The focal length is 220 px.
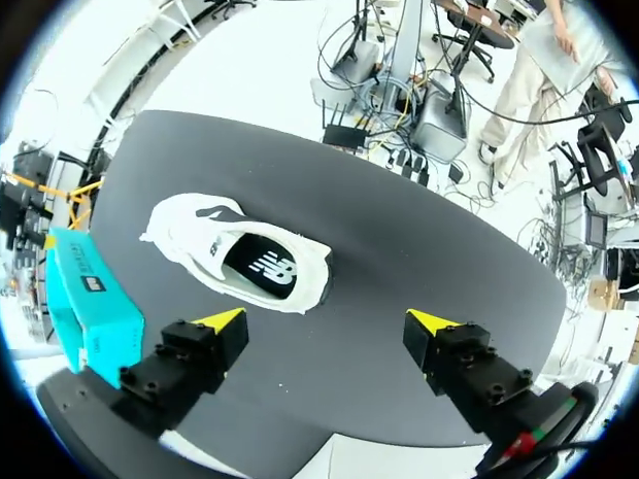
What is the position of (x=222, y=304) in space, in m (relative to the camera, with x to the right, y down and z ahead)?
(-0.144, 0.096, 0.288)

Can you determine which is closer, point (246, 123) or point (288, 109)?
point (246, 123)

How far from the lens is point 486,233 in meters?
0.257

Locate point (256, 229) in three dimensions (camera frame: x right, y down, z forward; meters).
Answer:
(-0.064, -0.010, 0.212)

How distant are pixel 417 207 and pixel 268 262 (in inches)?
8.16

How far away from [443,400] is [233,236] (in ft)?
1.270

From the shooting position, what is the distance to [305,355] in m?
0.268

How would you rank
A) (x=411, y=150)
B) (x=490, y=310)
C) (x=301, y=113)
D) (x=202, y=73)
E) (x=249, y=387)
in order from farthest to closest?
(x=202, y=73)
(x=301, y=113)
(x=411, y=150)
(x=249, y=387)
(x=490, y=310)

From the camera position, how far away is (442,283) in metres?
0.258

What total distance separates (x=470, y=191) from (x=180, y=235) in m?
1.290

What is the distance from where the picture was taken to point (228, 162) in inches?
12.24

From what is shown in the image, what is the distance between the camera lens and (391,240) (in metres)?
0.272

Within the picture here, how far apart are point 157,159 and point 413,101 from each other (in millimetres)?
1009

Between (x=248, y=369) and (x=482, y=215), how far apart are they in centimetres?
127.4

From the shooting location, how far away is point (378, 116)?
0.911 meters

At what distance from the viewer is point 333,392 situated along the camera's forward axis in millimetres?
257

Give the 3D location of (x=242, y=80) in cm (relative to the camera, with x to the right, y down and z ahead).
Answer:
(-60.0, -120.6, 125.4)

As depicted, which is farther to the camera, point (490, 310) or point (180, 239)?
point (490, 310)

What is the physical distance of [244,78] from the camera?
125.6 cm

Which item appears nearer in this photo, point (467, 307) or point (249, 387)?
point (467, 307)

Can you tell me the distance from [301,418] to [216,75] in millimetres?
2157

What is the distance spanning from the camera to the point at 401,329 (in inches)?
10.16

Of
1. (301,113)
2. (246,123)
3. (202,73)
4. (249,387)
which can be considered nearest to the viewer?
(249,387)
